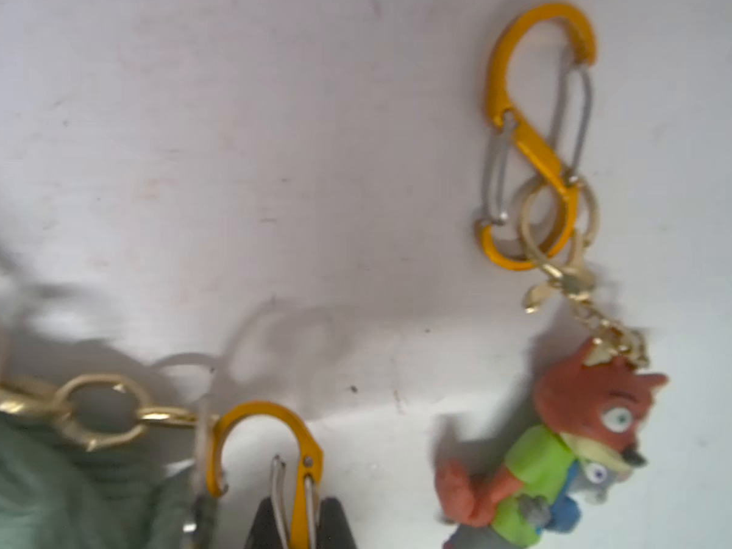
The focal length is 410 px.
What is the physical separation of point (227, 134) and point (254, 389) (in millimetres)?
59

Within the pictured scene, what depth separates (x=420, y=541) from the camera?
137 millimetres

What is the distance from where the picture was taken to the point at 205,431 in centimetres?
9.7

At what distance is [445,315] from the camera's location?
11.2 cm

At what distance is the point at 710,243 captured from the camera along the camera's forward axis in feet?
0.407

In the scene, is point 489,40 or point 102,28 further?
point 489,40

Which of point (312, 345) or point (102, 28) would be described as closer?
point (102, 28)

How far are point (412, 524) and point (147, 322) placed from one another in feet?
0.334

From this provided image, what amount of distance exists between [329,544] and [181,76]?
0.089m

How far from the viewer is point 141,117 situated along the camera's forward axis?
76mm

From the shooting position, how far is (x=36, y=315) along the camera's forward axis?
81 millimetres

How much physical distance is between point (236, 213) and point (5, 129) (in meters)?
0.047

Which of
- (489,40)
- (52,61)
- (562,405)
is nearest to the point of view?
(52,61)

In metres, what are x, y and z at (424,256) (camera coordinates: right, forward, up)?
(0.013, 0.104, 0.004)

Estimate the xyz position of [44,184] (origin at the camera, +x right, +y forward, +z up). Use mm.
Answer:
(-65, 74, 17)

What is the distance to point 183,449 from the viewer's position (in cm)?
10.3

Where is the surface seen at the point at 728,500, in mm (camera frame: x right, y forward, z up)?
(123, 163, -73)

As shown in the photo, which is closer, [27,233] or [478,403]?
[27,233]

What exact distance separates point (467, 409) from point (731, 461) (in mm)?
97

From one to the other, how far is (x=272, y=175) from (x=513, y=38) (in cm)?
5.5

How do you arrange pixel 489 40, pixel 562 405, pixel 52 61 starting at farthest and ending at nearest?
1. pixel 562 405
2. pixel 489 40
3. pixel 52 61

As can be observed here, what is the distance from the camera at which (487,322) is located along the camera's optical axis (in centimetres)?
11.6

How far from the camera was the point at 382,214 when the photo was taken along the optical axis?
98 mm
